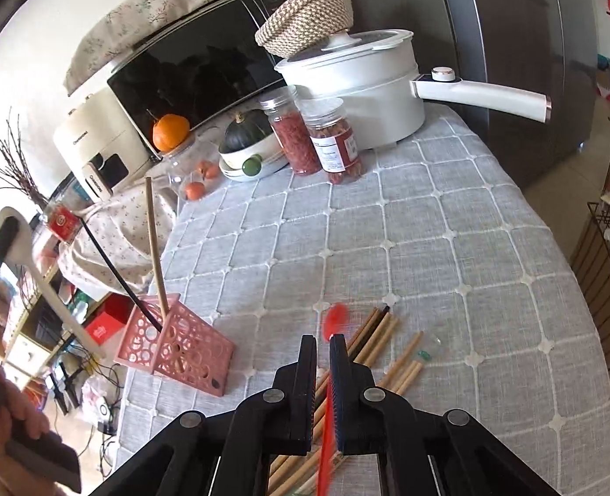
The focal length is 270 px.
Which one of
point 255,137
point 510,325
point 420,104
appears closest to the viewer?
point 510,325

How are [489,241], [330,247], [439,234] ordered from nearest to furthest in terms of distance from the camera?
[489,241] → [439,234] → [330,247]

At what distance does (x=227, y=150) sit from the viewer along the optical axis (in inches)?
18.40

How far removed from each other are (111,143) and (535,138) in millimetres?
1086

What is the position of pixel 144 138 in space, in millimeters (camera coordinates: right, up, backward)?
(-374, 261, -511)

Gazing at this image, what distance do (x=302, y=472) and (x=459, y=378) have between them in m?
0.153

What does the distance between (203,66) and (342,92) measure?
0.352 m

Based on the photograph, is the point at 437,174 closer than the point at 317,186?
Yes

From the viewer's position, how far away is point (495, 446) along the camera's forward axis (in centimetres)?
4.3

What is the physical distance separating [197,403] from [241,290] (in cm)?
15.1

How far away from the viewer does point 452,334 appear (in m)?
0.201

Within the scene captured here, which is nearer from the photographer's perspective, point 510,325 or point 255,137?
point 510,325

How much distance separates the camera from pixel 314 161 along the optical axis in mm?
425

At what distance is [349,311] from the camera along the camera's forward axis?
0.846 feet

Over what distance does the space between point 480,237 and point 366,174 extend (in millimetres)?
193

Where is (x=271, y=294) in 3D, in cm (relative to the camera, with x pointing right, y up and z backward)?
(-4.0, -5.4, -31.1)

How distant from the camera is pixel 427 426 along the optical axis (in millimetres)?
61

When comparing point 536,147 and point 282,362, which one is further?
point 536,147

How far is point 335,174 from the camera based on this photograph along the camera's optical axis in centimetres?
37.9

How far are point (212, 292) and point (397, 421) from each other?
32.8 cm

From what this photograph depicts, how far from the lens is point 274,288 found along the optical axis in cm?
31.5

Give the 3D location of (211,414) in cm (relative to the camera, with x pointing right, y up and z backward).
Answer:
(-10.3, -17.3, -23.6)

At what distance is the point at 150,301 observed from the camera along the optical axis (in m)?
0.242
